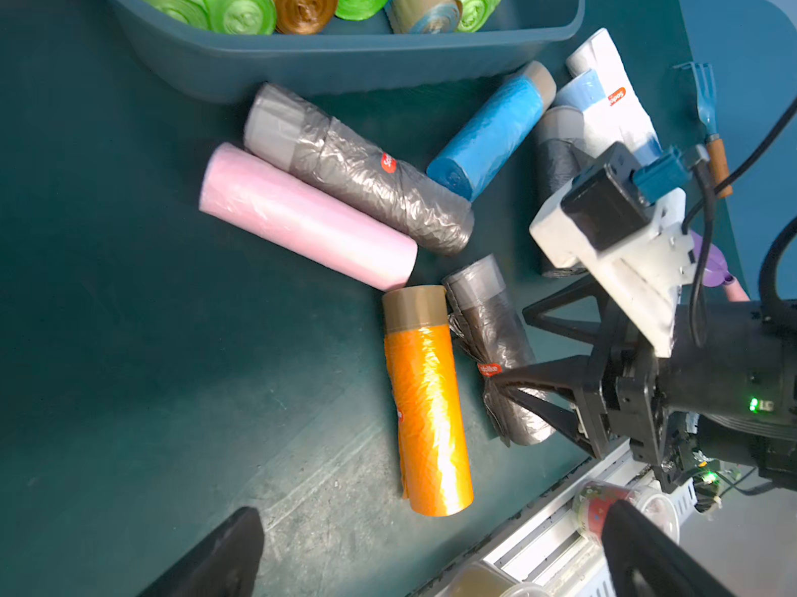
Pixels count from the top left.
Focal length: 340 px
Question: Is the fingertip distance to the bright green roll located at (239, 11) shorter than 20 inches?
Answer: Yes

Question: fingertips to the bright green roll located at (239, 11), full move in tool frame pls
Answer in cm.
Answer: 11.1 centimetres left, then 14.7 centimetres up, then 18.9 centimetres forward

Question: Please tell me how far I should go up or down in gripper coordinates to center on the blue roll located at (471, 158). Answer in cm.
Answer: 7.1 centimetres up

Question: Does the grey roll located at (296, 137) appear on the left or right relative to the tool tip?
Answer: Left

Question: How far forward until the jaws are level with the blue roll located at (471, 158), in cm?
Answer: ~22.0 centimetres

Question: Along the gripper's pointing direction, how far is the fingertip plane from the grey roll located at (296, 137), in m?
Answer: ~0.157 metres

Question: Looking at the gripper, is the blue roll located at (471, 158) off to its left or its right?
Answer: Right

